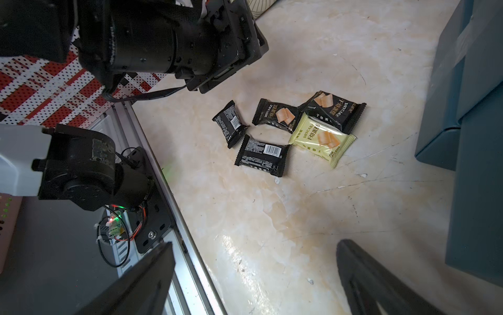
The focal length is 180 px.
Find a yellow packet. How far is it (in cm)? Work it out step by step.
Pixel: (315, 136)
Edges: (314, 153), (329, 125)
Span in the image = sqrt((329 - 314)^2 + (153 - 125)^2) = 32 px
Actual span ≈ 4.6 cm
Distance from the camera = focal length * actual span / span in the image = 180 * 4.6 / 32 = 25.9 cm
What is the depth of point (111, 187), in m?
0.237
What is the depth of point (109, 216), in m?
0.337
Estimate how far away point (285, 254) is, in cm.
23.1
